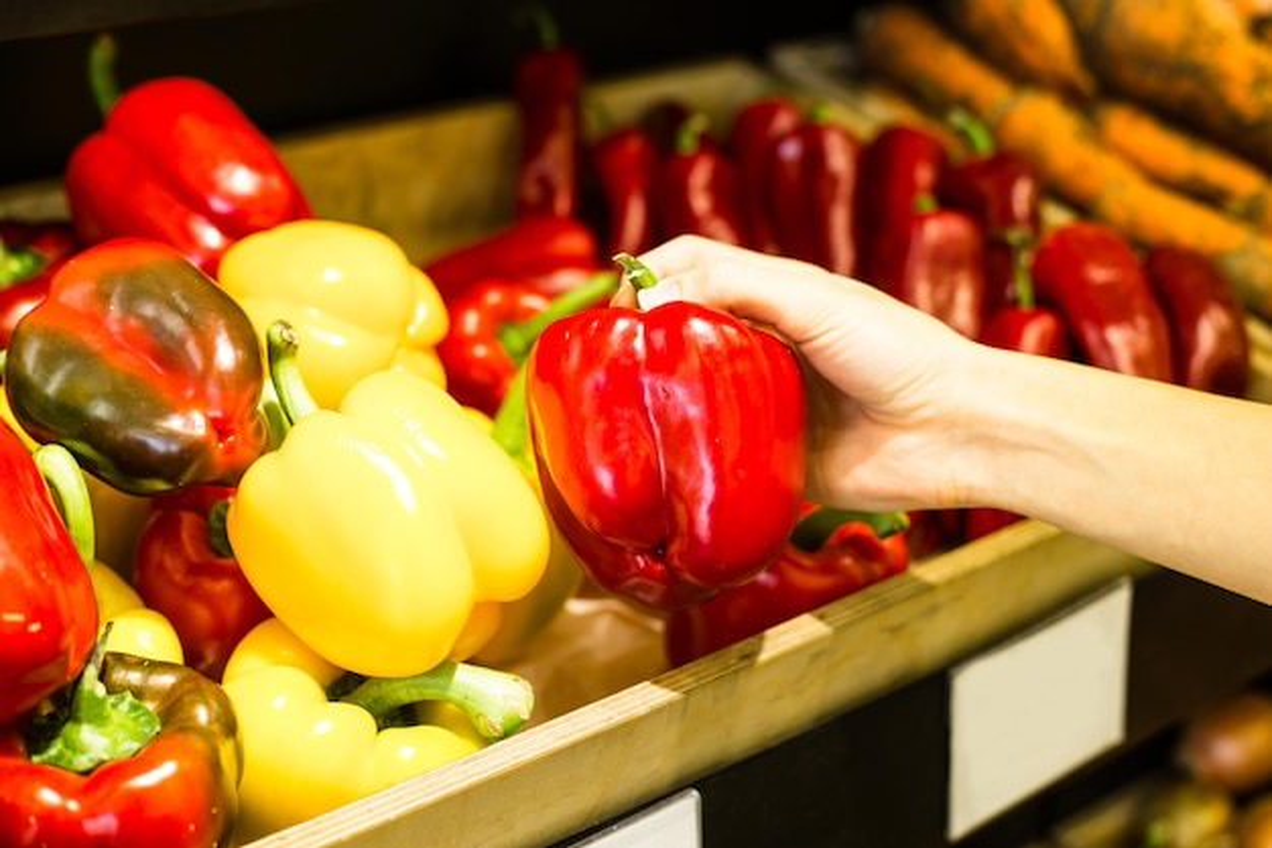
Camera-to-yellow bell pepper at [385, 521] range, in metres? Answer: 0.748
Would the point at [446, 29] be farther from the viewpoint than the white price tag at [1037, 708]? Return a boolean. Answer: true
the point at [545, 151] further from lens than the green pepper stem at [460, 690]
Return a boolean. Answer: true
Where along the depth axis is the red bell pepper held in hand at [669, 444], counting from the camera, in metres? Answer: 0.769
